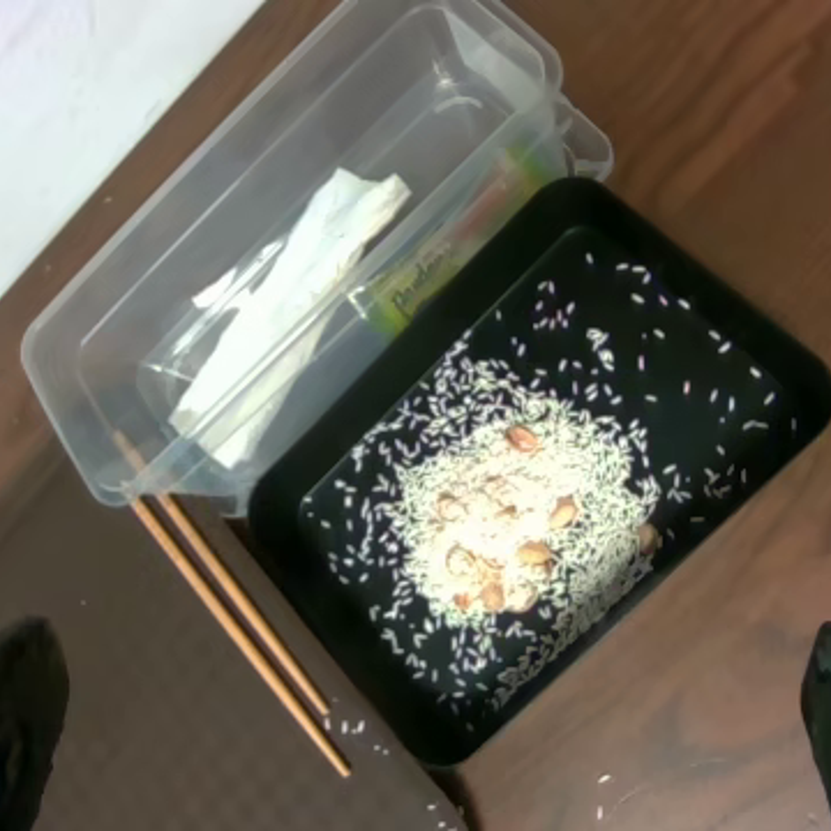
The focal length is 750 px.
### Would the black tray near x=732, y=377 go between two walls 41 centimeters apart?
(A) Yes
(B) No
(A)

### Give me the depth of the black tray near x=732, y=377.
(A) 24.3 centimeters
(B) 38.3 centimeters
(B)

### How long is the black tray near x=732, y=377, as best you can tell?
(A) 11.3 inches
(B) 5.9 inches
(A)

